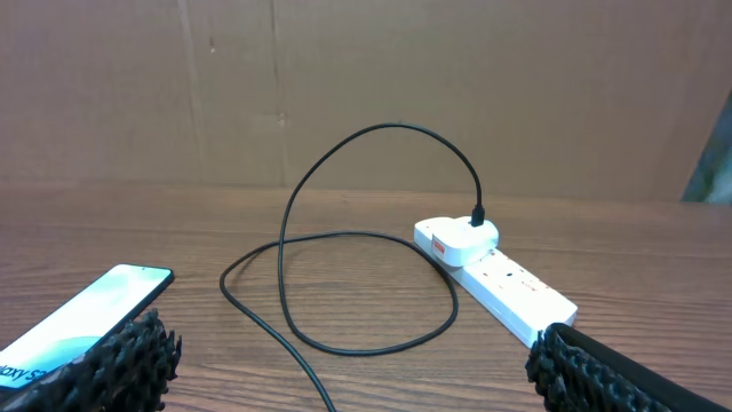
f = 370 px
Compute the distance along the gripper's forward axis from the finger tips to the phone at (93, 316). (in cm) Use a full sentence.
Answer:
Along the tool axis, the phone at (93, 316) sits beyond the tool tip by 19.8 cm.
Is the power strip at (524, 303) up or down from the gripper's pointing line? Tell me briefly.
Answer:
You'd move down.
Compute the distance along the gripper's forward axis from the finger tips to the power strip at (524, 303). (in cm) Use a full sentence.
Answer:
Along the tool axis, the power strip at (524, 303) sits beyond the tool tip by 19.9 cm.
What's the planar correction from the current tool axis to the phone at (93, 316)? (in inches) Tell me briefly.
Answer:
Shift 10.0 in to the left and 6.6 in down.
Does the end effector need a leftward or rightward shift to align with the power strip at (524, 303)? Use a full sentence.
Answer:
For alignment with the power strip at (524, 303), the direction of travel is right.
